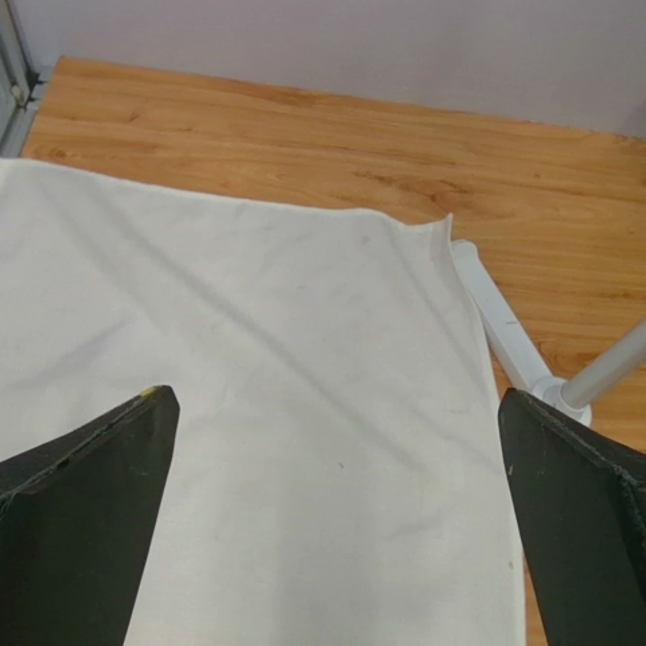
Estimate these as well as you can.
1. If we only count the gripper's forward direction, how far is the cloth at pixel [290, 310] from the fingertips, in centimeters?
26.7cm
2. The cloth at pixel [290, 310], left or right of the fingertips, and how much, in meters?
left: 0.048m
